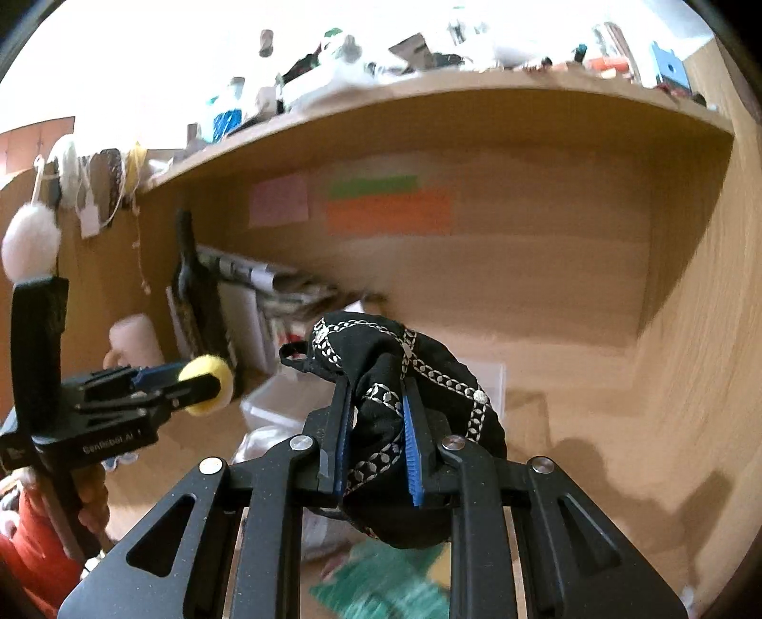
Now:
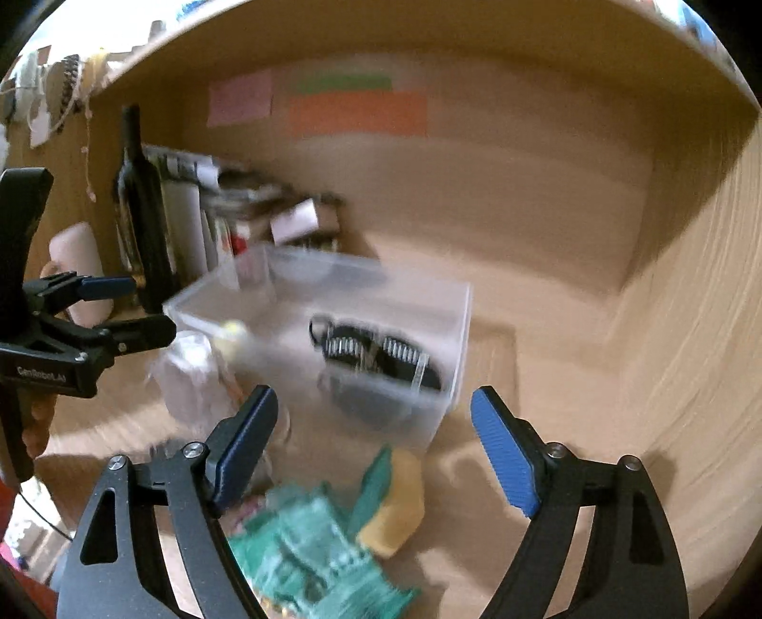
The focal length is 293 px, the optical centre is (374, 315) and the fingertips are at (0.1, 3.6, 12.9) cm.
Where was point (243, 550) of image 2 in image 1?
[335, 593]
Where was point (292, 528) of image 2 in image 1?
[374, 574]
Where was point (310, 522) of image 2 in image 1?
[388, 568]
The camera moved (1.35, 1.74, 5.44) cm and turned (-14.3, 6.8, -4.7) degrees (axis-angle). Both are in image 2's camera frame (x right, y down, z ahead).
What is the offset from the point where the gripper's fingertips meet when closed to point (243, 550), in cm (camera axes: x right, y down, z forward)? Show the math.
Match in image 1: (335, 593)
Lens distortion: too large to triangulate
Depth by eye ≈ 11.0 cm
Right of the camera ≈ -7.2 cm
Down from the camera ≈ 13.0 cm
From the fingertips = (right, down, depth) - fingertips = (-7.2, 13.0, 11.0) - (0.1, 3.6, 12.9) = (-7.3, 9.4, -1.9) cm
Between the fingers? no
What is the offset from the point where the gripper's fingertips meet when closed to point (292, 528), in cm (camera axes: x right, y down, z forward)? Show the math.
Match in image 1: (374, 574)
Lens distortion: too large to triangulate
Depth by eye ≈ 12.5 cm
Right of the camera ≈ -4.5 cm
Down from the camera ≈ 11.8 cm
From the fingertips = (right, down, depth) - fingertips = (-4.5, 11.8, 12.5) - (0.1, 3.6, 12.9) = (-4.6, 8.2, -0.4) cm
Between the fingers? no
